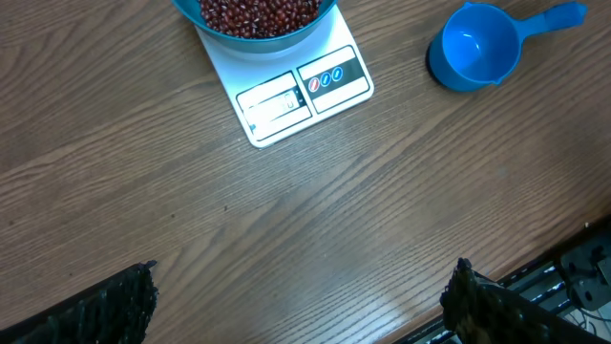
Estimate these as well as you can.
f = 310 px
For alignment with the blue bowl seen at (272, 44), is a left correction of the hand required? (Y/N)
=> Y
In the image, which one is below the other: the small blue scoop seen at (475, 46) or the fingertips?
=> the fingertips
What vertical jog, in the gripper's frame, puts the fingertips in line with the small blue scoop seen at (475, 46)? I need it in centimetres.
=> 4.6 centimetres up
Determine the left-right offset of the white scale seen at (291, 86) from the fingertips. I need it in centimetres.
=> 1.6 centimetres to the left
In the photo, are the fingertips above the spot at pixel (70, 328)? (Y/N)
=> Y
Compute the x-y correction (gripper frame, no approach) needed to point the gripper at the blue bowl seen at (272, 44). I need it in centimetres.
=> 3.0 centimetres to the left; 5.4 centimetres up
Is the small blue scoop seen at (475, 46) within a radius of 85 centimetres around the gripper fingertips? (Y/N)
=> Y
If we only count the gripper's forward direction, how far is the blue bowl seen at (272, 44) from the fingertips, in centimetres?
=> 22.3 centimetres
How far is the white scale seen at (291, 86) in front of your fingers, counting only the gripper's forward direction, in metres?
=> 0.274 metres
